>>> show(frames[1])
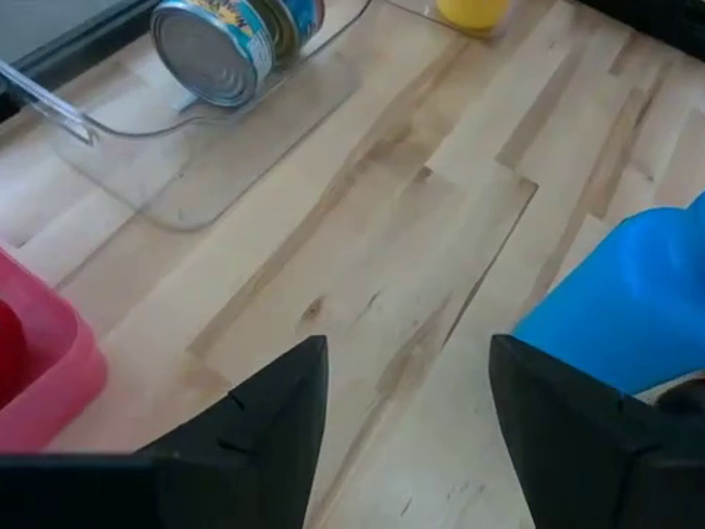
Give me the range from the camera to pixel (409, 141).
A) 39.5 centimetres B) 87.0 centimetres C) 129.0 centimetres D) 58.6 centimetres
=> A
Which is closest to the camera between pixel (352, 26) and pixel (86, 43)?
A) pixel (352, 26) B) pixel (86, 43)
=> B
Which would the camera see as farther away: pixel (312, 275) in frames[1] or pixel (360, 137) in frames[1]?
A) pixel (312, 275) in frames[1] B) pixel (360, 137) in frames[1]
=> B
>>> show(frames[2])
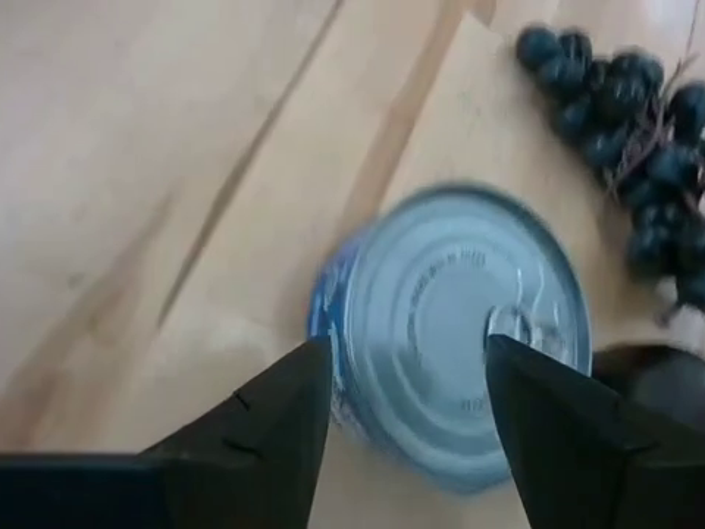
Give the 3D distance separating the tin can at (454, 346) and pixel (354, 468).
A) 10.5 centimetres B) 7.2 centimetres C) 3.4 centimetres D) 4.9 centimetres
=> D
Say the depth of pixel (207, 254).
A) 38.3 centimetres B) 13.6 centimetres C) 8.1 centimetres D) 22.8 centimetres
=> B
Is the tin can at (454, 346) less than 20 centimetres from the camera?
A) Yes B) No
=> A
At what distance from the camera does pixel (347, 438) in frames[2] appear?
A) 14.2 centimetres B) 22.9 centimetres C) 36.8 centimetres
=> A
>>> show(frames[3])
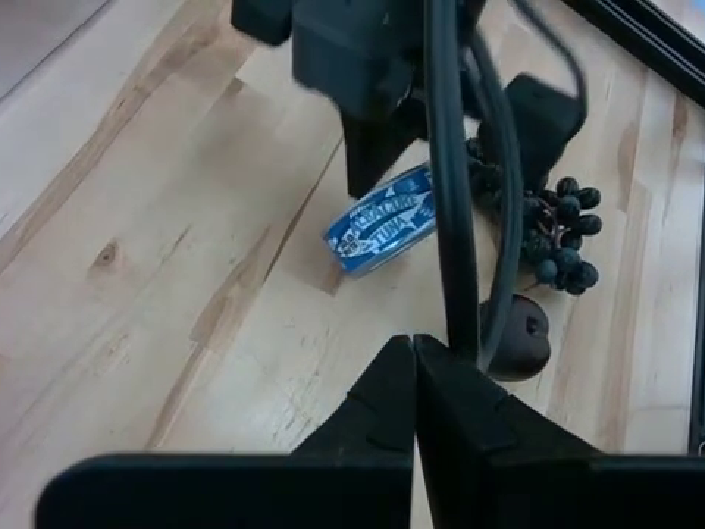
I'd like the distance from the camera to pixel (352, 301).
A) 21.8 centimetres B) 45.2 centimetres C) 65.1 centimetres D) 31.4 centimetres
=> D
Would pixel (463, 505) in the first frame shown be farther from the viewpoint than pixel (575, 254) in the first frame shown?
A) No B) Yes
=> A
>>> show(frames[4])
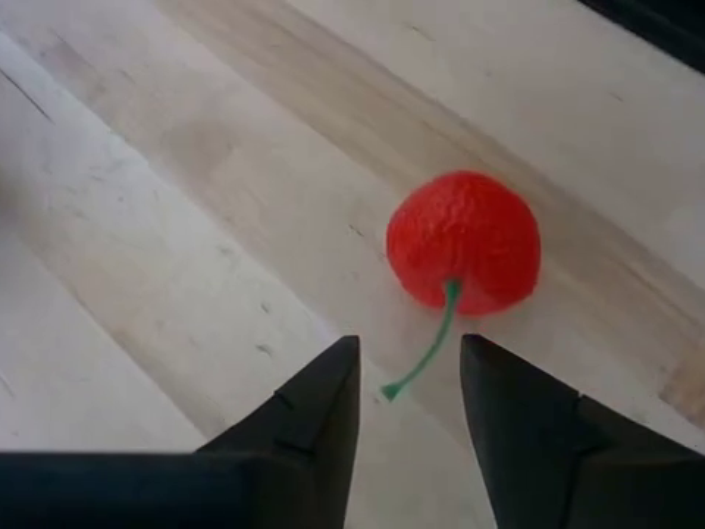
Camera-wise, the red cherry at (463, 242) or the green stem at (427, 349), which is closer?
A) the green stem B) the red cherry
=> B
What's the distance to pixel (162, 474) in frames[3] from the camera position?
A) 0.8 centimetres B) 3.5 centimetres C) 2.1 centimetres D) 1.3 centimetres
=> B
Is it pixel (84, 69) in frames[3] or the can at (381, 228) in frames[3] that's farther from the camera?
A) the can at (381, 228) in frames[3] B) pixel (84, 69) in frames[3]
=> B
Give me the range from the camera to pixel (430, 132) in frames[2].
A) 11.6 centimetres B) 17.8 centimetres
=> B
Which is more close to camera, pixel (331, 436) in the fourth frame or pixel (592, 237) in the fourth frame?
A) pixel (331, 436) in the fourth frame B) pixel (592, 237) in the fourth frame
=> A
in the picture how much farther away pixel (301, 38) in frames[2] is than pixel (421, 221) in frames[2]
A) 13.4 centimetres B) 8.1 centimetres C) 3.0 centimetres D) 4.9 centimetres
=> C
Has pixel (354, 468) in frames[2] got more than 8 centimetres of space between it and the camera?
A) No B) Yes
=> B
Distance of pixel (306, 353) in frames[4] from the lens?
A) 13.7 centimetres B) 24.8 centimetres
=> A
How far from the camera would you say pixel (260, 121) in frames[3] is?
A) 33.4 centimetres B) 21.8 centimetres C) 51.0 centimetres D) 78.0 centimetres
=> A
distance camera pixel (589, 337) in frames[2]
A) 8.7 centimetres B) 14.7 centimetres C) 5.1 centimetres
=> B
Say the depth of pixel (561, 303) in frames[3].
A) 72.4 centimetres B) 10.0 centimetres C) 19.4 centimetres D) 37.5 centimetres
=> D
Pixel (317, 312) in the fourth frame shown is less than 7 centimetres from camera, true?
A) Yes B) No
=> B
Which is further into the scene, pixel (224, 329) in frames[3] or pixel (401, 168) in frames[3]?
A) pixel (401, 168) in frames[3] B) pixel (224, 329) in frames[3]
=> A
